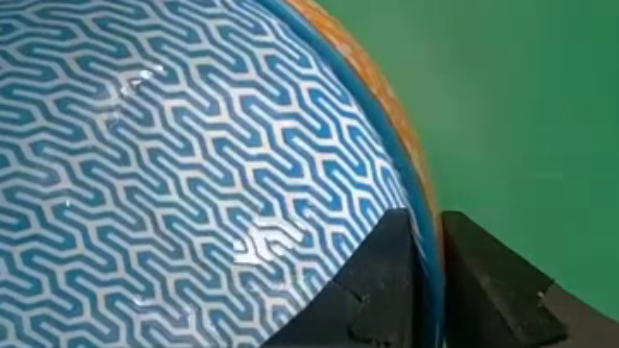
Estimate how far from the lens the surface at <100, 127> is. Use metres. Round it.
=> 0.14 m
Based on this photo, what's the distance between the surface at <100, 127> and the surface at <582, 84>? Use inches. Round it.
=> 7 in
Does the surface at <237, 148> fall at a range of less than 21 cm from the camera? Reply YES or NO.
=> YES
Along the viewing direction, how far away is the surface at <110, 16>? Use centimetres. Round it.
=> 12 cm
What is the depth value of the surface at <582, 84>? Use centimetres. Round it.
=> 20 cm
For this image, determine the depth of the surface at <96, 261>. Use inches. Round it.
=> 6 in
